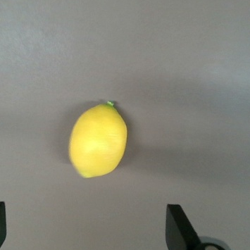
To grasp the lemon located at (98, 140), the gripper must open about 77 mm.
